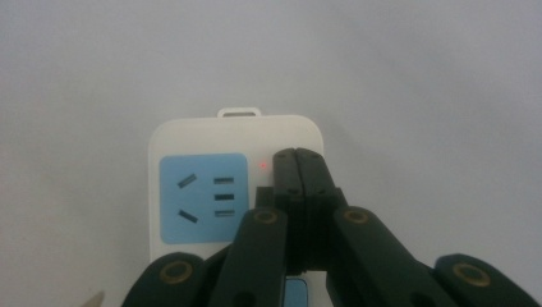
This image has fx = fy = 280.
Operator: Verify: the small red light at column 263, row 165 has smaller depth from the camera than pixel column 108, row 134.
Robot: yes
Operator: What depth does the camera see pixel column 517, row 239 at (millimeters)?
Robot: Close to 144 mm.
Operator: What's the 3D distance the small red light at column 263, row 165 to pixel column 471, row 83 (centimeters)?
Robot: About 12.4 cm, straight-line.
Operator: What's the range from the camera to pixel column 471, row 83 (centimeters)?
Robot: About 14.9 cm from the camera.
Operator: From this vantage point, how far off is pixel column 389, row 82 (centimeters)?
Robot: 14.6 cm or so.
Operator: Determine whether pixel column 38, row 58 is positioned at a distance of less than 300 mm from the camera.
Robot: yes
